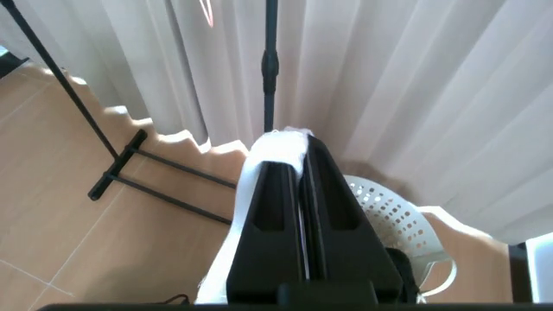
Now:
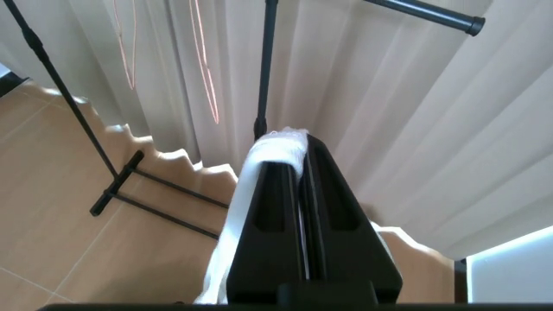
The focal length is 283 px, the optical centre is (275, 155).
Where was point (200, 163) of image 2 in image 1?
[207, 143]
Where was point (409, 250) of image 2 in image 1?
[452, 233]
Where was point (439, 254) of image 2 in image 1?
[489, 237]
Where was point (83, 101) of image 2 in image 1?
[81, 82]
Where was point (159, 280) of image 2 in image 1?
[163, 269]
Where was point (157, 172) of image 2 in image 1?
[161, 153]
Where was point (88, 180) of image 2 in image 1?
[87, 162]
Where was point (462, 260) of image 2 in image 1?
[520, 244]
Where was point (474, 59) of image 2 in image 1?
out of view
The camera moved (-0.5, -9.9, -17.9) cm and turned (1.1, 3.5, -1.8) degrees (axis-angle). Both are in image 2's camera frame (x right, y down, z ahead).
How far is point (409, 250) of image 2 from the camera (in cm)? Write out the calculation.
Match in image 1: (452, 233)
Lens distortion: small
Corrected for the turn = (452, 233) rotated by (-1.1, -3.5, 1.8) degrees = (427, 241)
Parallax in x = 427 − 409 = 18 px
Pixels from centre = 427 − 275 = 152 px
Depth = (focal length × move right − pixels from centre × move ahead) ÷ parallax = (283 × (-0.5) − 152 × (-17.9)) ÷ 18 = (-141.5 − (-2720.8)) ÷ 18 = 2579.3 ÷ 18 = 143.3 cm
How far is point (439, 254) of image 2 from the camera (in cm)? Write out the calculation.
Match in image 1: (489, 237)
Lens distortion: small
Corrected for the turn = (489, 237) rotated by (-1.1, -3.5, 1.8) degrees = (462, 246)
Parallax in x = 462 − 439 = 23 px
Pixels from centre = 462 − 275 = 187 px
Depth = (focal length × move right − pixels from centre × move ahead) ÷ parallax = (283 × (-0.5) − 187 × (-17.9)) ÷ 23 = (-141.5 − (-3347.3)) ÷ 23 = 3205.8 ÷ 23 = 139.4 cm
